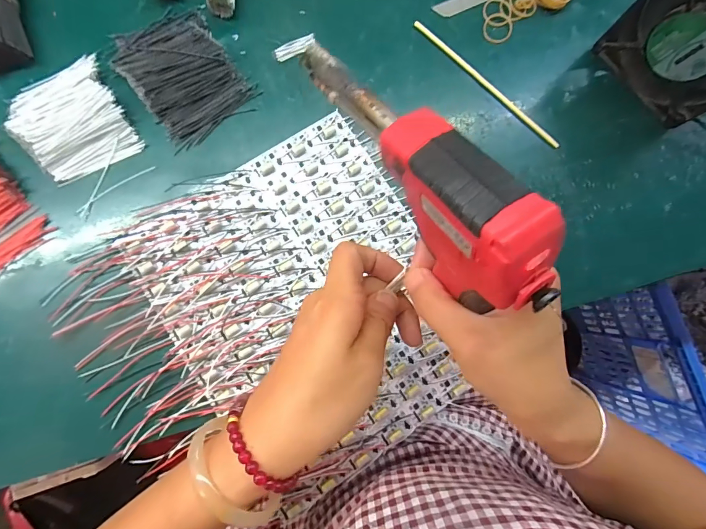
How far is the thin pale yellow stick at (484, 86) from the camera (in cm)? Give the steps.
Opposite edges: (414, 22), (558, 148)
Physical size ≈ 19.6 cm
Apparent size = sqrt((558 - 414)^2 + (148 - 22)^2) = 191 px
Focal length ≈ 370 px
Distance = focal length * physical size / apparent size = 370 * 19.6 / 191 = 38.0 cm
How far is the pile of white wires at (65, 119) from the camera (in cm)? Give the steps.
Opposite edges: (16, 142), (111, 90)
Physical size ≈ 10.2 cm
Apparent size = sqrt((111 - 16)^2 + (142 - 90)^2) = 108 px
Distance = focal length * physical size / apparent size = 370 * 10.2 / 108 = 34.9 cm
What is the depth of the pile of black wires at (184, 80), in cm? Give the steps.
Opposite edges: (115, 35), (201, 141)
Physical size ≈ 13.4 cm
Apparent size = sqrt((201 - 115)^2 + (141 - 35)^2) = 136 px
Distance = focal length * physical size / apparent size = 370 * 13.4 / 136 = 36.5 cm
